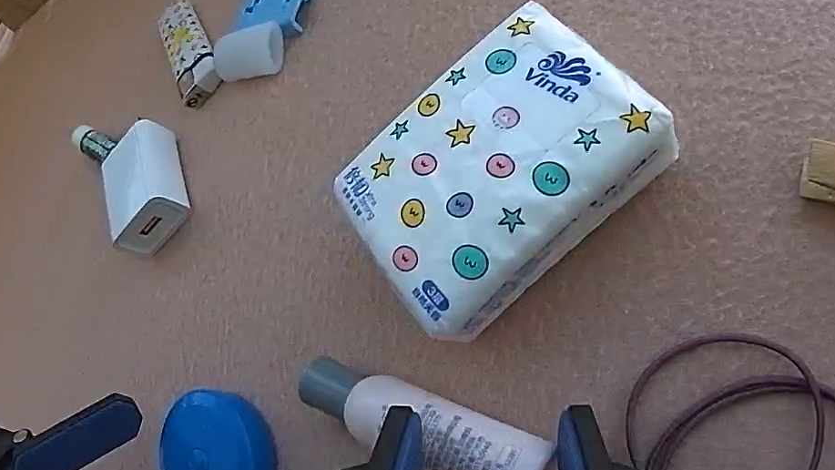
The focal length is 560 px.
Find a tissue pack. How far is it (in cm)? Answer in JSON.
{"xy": [532, 137], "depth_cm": 12.3}
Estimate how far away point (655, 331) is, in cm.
13.2
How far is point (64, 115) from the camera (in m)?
0.289
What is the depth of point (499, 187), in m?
0.122
